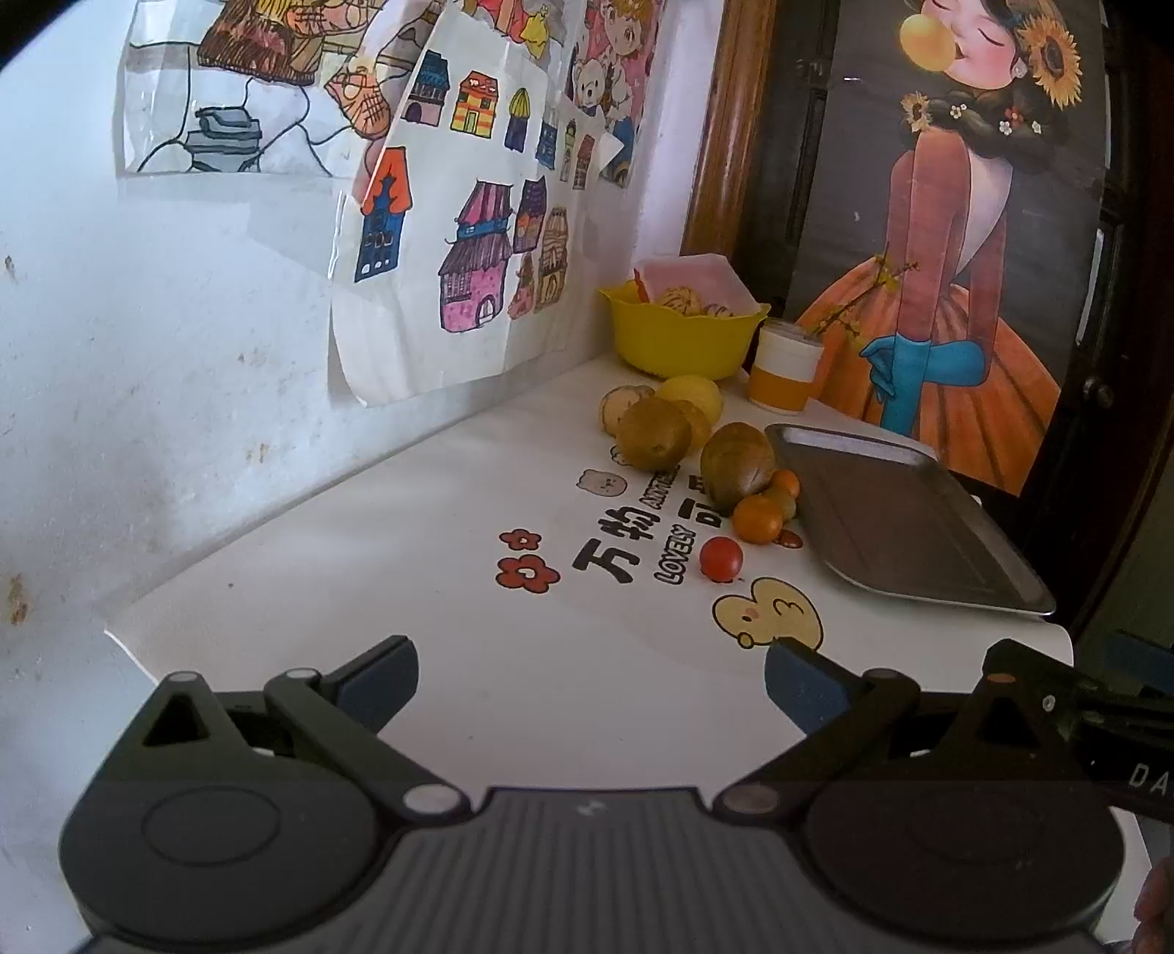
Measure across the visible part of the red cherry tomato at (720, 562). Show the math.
Real size ≈ 2.5 cm
Endpoints: (720, 536), (720, 583)
Apparent size = 583 - 536 = 47 px
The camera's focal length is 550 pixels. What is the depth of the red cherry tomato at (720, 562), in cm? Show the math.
Distance from the camera = focal length · real size / apparent size = 550 · 2.5 / 47 = 29.3 cm
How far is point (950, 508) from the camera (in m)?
0.440
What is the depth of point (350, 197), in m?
0.231
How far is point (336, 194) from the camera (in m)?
0.221
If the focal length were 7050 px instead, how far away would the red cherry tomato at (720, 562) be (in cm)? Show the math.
Distance from the camera = focal length · real size / apparent size = 7050 · 2.5 / 47 = 375.0 cm
